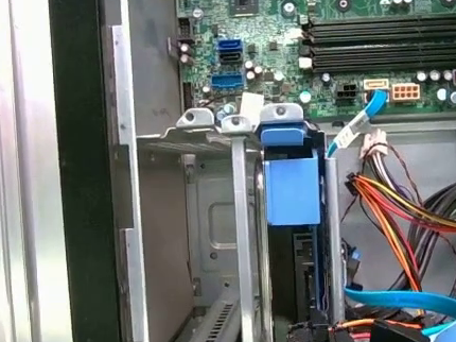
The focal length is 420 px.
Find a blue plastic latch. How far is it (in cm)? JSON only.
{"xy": [292, 178], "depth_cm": 16.8}
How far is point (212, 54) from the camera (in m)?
0.31
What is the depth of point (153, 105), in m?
0.26
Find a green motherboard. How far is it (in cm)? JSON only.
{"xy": [268, 7], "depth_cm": 30.4}
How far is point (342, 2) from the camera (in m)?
0.30
